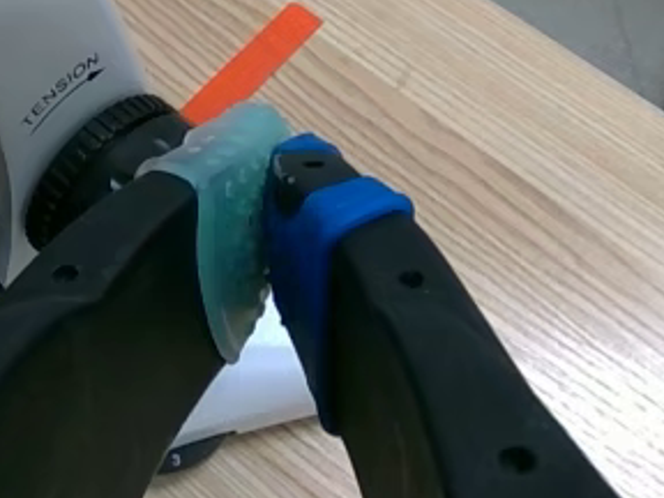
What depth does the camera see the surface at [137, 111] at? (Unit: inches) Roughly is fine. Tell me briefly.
Somewhere near 10 inches.
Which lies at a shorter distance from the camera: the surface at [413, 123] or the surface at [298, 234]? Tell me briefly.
Should be the surface at [298, 234].
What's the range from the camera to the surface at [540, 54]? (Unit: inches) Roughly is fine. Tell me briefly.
17 inches or so.
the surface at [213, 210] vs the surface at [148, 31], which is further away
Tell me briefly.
The surface at [148, 31] is further.
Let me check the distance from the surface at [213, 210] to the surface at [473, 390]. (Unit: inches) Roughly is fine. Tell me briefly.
Close to 2 inches.
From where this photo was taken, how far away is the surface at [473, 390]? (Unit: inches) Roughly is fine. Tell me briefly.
I'd estimate 3 inches.
